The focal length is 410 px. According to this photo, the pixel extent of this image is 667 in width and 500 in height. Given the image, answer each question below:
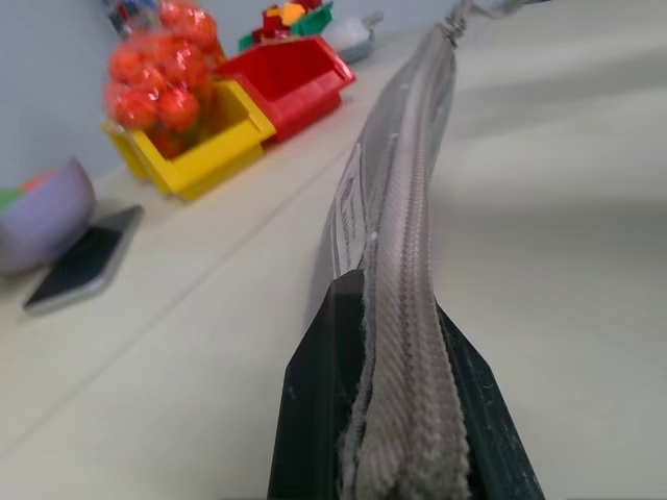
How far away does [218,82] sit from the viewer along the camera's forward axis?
16.61 inches

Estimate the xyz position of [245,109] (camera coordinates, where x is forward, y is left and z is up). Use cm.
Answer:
(40.9, 8.9, 14.2)

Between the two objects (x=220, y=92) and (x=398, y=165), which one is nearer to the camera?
(x=398, y=165)

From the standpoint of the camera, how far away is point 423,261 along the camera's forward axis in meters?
0.070

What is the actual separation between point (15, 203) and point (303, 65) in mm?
333

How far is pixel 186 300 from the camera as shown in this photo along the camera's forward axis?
0.873 feet

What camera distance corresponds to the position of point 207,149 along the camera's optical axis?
38.4cm

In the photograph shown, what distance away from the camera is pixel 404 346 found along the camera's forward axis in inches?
2.41

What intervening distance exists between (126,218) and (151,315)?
17.2 centimetres

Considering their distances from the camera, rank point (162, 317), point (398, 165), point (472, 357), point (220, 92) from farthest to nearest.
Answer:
point (220, 92)
point (162, 317)
point (398, 165)
point (472, 357)

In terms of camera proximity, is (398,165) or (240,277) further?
(240,277)

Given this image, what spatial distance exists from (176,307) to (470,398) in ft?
0.777

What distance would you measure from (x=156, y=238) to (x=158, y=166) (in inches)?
2.57

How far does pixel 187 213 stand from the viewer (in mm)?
382

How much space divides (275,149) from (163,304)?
8.95 inches

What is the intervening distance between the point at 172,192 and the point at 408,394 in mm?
357

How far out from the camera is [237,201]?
1.198 feet

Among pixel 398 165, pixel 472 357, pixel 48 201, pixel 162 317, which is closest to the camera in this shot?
pixel 472 357

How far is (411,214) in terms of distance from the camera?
76 mm

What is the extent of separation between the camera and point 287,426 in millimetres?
61

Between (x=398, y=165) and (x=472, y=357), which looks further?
(x=398, y=165)

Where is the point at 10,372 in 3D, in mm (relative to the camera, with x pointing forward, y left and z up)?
(268, 214, -80)

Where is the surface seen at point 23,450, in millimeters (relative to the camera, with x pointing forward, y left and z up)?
(206, 158, -101)
